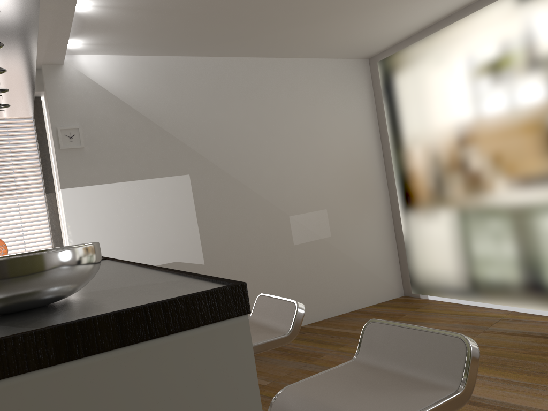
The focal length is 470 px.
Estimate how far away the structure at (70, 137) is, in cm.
390.8
